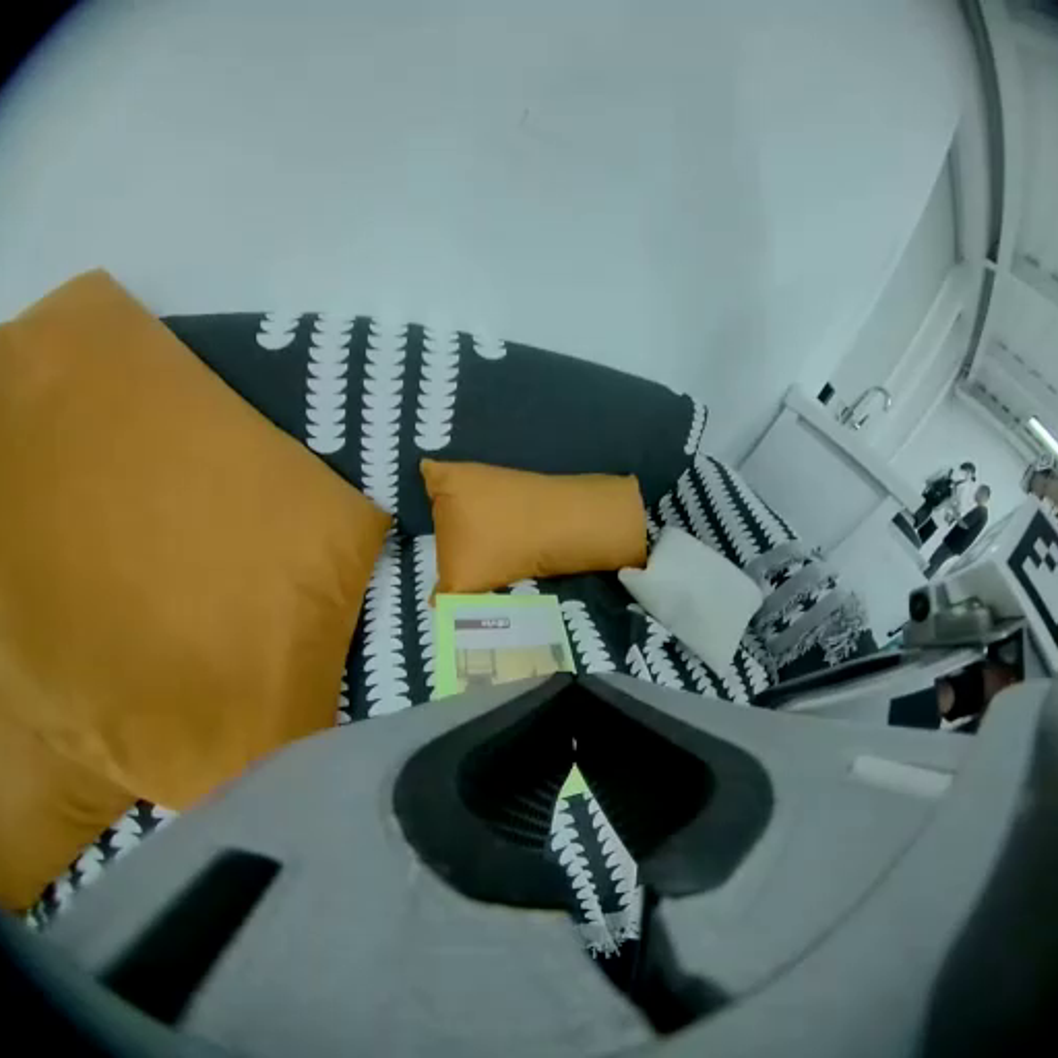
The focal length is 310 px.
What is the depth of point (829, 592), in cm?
45.9
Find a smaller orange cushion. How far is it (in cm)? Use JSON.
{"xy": [532, 521], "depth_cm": 40.6}
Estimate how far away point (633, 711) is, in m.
0.077
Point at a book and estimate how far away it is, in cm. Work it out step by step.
Position in the image: (501, 641)
Edge pixels: (434, 646), (569, 646)
Size in the image = 569 - 434 = 135 px
Actual size ≈ 16.4 cm
Distance = focal length · actual size / size in the image = 310 · 16.4 / 135 = 37.7 cm
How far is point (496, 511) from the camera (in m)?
0.388
